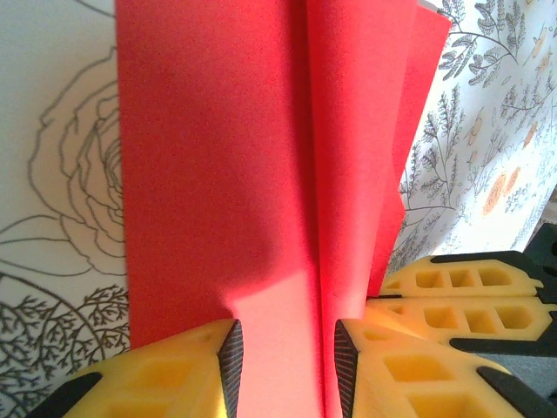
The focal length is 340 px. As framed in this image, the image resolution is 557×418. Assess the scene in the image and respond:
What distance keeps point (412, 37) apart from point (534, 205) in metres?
0.44

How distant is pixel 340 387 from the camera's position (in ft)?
0.30

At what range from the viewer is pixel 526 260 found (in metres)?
0.14

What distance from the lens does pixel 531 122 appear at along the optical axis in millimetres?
241

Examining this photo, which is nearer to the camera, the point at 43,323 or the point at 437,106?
the point at 43,323

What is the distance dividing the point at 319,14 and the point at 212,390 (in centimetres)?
7.7

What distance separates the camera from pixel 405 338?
7.5 cm

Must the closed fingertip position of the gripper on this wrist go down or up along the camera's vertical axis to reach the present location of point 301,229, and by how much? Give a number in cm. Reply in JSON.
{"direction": "up", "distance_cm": 2.9}

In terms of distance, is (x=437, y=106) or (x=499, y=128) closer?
(x=437, y=106)

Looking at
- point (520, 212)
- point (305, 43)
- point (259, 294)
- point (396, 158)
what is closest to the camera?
point (305, 43)

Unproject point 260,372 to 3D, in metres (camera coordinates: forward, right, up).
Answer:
(0.111, -0.007, -0.053)

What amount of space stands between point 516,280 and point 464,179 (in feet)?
0.24

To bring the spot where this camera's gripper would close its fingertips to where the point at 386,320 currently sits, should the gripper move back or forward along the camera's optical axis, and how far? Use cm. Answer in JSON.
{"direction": "forward", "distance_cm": 3.1}

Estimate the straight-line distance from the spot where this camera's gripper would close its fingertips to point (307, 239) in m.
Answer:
0.03

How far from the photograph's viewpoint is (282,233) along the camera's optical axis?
92 millimetres

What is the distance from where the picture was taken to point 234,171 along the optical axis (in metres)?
0.07

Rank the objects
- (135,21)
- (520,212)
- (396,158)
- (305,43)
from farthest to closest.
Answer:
1. (520,212)
2. (396,158)
3. (305,43)
4. (135,21)

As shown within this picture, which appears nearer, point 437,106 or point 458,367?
point 458,367

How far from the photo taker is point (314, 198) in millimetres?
96

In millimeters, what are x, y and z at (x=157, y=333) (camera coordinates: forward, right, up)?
(75, -28, -28)

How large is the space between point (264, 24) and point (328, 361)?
11.9cm

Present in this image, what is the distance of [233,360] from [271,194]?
0.139ft

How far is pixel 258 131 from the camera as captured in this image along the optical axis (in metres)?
0.07

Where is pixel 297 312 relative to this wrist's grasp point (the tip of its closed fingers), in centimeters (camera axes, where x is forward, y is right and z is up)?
(1.8, 0.3, 0.1)

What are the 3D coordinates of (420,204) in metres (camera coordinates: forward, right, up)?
(0.154, 0.064, 0.002)

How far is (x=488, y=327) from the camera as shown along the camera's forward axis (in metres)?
0.12

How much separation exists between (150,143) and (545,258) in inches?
6.69
